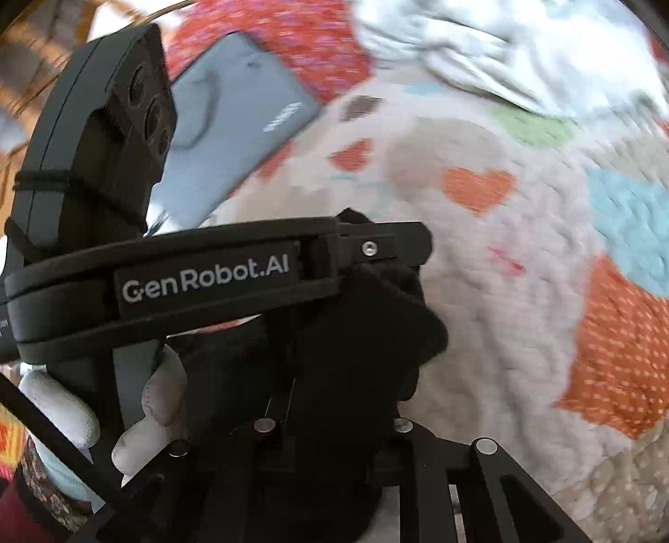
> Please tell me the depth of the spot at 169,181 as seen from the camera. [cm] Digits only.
50.4
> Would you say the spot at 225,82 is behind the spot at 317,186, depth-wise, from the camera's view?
Yes
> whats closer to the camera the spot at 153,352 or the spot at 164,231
spot at 153,352
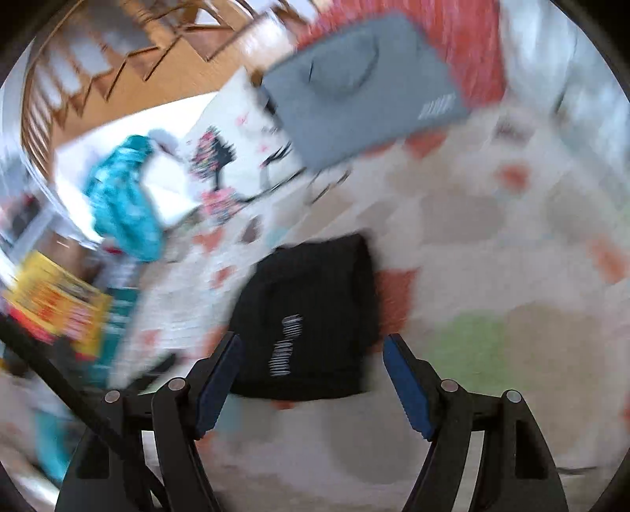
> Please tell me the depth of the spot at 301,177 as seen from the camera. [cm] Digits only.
53.6
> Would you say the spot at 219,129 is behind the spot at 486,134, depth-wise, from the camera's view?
Yes
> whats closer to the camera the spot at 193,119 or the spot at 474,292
spot at 474,292
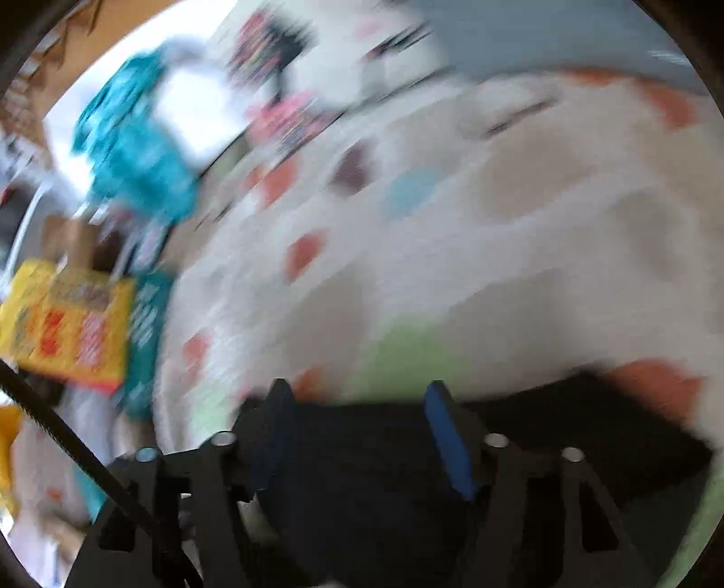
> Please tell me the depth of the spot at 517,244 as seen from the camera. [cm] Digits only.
16.6
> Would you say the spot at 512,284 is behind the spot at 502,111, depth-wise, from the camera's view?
No
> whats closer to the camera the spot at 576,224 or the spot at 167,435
spot at 576,224
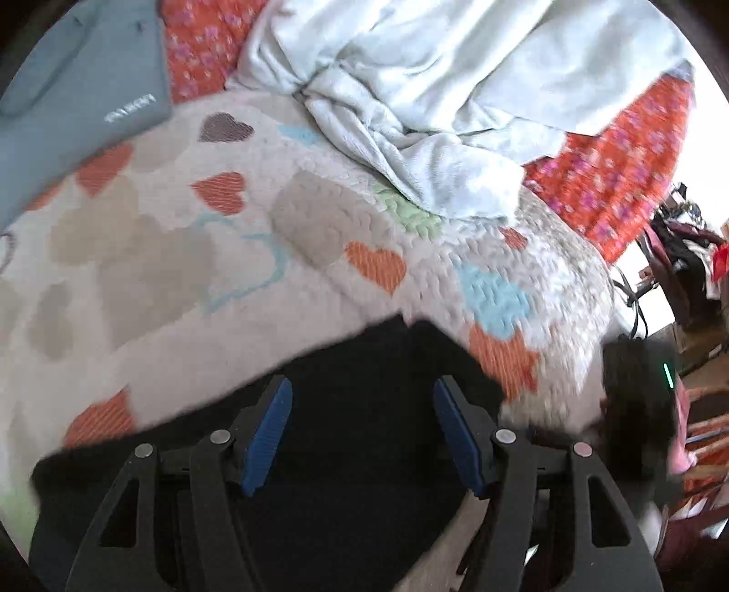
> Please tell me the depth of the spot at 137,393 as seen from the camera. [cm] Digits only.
13.3
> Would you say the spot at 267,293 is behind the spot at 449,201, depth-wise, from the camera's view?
No
